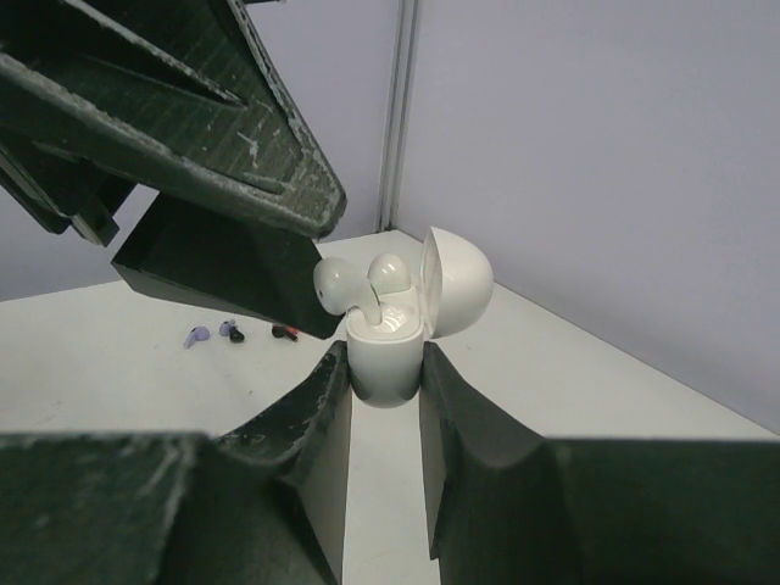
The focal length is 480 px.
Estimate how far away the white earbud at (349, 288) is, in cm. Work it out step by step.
True size ~ 1.3 cm
Endpoints: (343, 313), (355, 268)
Apparent size = sqrt((355 - 343)**2 + (313 - 268)**2) = 47 px
Depth = focal length * true size / apparent size = 480 * 1.3 / 47 = 13.3 cm
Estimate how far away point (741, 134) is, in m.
0.486
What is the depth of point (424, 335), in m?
0.125
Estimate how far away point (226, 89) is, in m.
0.104
